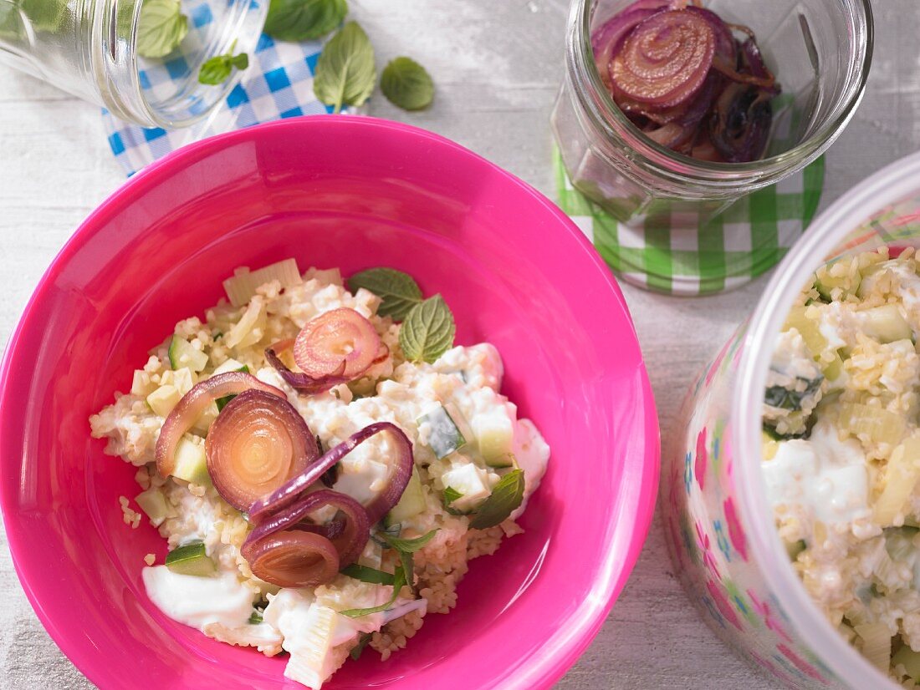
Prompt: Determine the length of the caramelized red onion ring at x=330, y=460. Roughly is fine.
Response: About 0.04 m.

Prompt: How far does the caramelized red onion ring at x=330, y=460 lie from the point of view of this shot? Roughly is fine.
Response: Roughly 0.32 m.

